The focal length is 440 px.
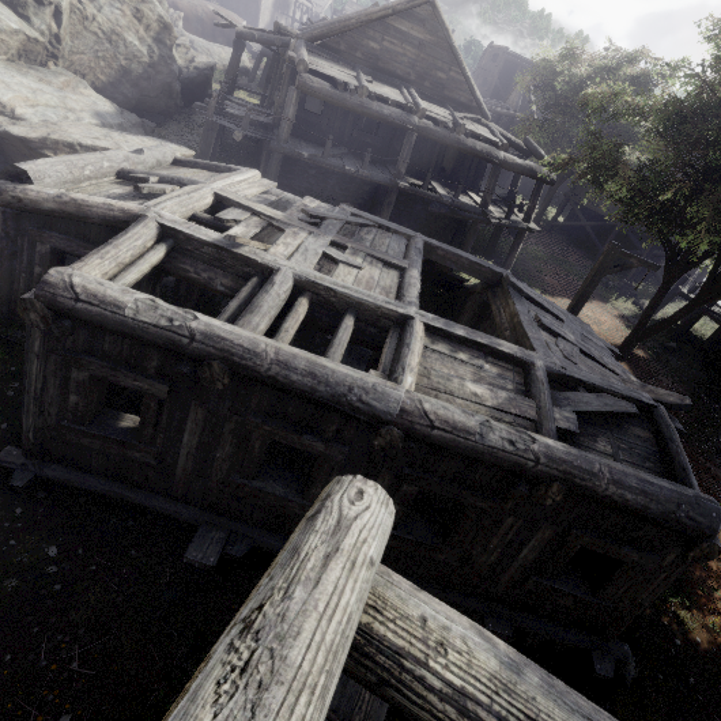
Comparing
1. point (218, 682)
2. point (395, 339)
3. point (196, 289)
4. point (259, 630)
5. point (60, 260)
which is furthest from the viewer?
point (196, 289)

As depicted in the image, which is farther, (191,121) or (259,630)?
(191,121)

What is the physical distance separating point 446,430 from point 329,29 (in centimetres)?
1683

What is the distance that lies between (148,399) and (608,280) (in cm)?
2804

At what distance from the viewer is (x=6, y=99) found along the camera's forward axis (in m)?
12.1

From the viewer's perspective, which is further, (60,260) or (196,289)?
(196,289)

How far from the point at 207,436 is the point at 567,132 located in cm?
3038

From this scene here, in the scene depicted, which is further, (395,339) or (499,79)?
(499,79)

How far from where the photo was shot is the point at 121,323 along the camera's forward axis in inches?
204

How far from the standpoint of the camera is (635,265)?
11400 mm

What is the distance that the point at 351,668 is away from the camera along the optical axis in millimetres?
2079

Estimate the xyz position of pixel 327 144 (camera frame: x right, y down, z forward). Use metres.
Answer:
(-1.19, -7.91, 15.59)

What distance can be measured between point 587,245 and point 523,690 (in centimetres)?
3585

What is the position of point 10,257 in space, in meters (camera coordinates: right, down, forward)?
(-5.87, -1.76, 7.58)

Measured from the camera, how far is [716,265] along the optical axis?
47.4 feet

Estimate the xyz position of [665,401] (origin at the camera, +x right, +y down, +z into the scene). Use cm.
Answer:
(593, 79, 817)

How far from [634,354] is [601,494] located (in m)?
16.5

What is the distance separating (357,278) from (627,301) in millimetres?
23135

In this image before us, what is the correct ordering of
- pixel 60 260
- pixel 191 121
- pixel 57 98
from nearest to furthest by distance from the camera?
pixel 60 260
pixel 57 98
pixel 191 121

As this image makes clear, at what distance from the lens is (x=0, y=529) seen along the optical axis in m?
6.05

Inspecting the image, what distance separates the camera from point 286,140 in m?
15.3

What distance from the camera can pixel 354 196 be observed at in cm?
1900

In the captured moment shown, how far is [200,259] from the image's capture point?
7031 mm
